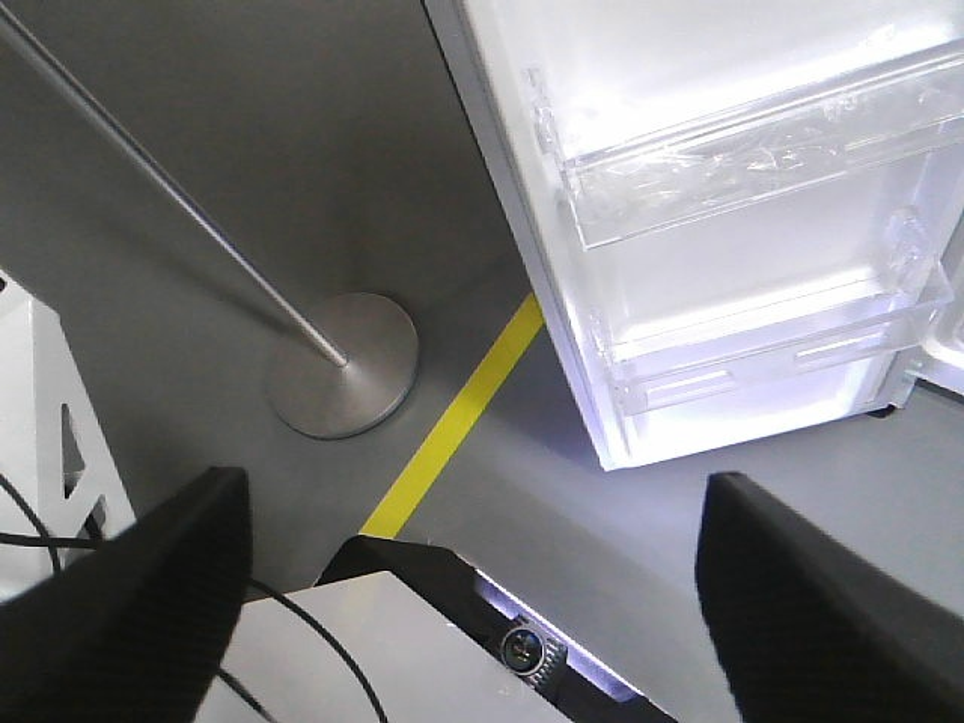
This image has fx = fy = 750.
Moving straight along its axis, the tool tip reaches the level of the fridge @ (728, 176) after 31.7 cm.
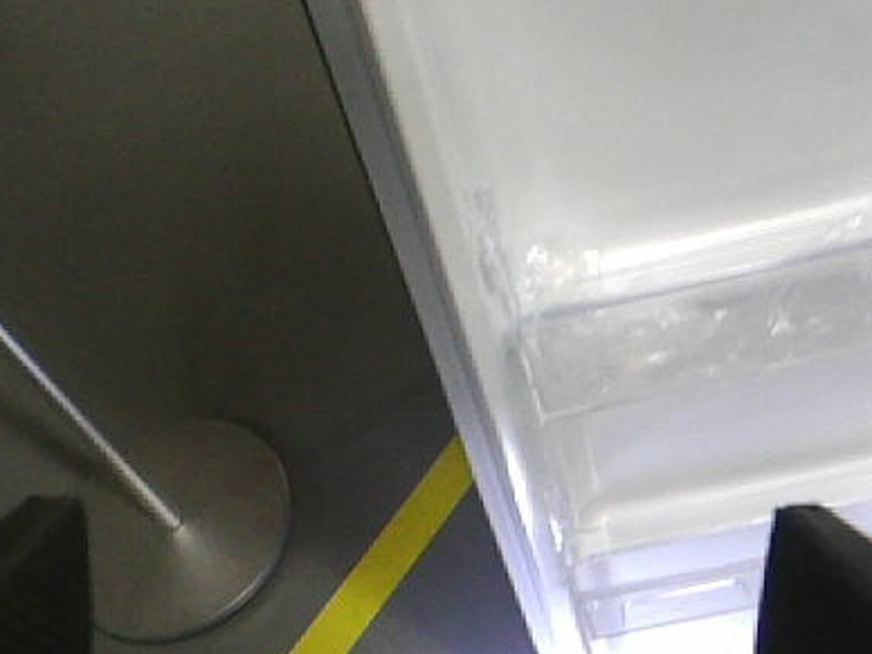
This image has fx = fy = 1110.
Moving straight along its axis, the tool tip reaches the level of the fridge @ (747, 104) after 37.3 cm.
